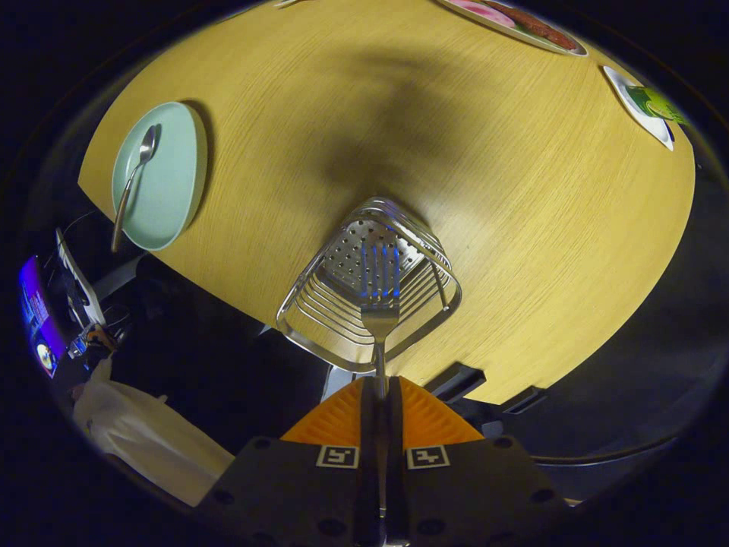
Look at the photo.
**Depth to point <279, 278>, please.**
Roughly 25.7 centimetres.

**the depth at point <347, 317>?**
About 26.3 centimetres from the camera.

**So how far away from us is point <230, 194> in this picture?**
That's 21.5 centimetres.

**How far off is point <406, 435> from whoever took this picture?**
Around 7.6 centimetres.

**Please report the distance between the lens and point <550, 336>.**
Depth: 24.5 centimetres.

